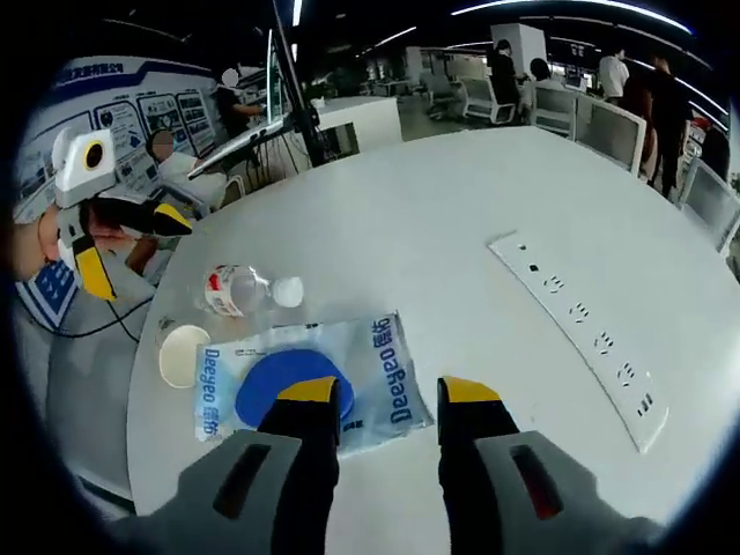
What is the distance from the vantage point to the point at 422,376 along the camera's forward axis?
17.9cm

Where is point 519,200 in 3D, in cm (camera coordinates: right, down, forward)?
(20.9, -10.5, 32.6)

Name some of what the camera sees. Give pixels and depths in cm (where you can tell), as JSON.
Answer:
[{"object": "white cup", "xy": [183, 353], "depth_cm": 17.7}, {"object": "bottle", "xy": [237, 289], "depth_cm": 21.8}, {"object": "packet", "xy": [308, 376]}, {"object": "white power strip", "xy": [584, 324], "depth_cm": 17.1}]

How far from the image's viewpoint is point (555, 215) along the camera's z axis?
28.7cm

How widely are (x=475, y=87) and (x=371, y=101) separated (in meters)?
1.501

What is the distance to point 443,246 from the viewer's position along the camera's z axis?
0.279 meters

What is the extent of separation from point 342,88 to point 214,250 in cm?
501.4

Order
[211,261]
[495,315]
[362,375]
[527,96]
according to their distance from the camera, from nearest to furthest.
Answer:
[362,375]
[495,315]
[211,261]
[527,96]

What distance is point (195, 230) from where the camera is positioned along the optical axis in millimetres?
484

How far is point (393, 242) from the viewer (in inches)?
11.82

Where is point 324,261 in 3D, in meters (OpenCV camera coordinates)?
(-0.074, -0.009, 0.296)

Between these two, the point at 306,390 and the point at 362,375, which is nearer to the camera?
the point at 306,390

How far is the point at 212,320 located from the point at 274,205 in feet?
0.920

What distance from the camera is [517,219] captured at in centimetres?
29.5

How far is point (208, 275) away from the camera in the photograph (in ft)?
0.760

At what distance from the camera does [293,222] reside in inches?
15.16

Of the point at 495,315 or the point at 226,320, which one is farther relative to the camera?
the point at 226,320

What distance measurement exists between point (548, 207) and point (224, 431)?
488 millimetres
